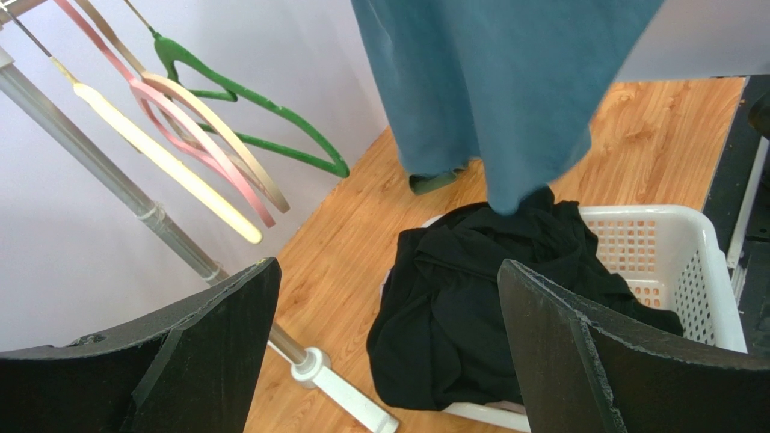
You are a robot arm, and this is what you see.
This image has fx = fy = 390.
**what sideways move puts the gripper in line with the clothes rail near <109, 173>?**
267 millimeters left

**How far must you still advance to be level with the clothes rail near <109, 173>?**
Approx. 184 millimeters

